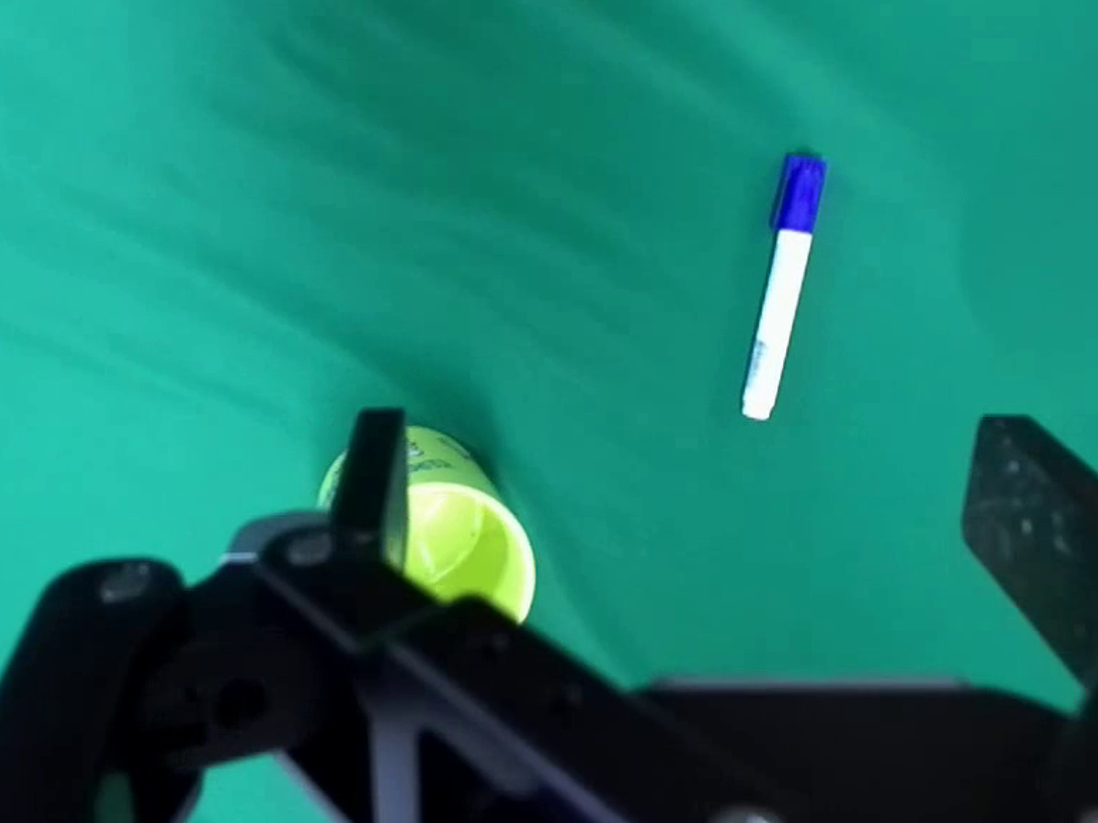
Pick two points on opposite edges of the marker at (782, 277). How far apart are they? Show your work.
Actual size ~ 13.5 cm
Endpoints: (756, 420), (806, 154)
Size in pixels = sqrt((806 - 756)**2 + (420 - 154)**2) = 271 px
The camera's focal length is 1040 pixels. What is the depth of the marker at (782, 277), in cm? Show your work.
Distance = focal length * actual size / size in pixels = 1040 * 13.5 / 271 = 51.8 cm
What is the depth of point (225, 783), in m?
0.516
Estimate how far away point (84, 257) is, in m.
0.458
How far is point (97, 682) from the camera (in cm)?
9.3
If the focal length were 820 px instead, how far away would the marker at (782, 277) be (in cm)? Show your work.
Distance = focal length * actual size / size in pixels = 820 * 13.5 / 271 = 40.8 cm
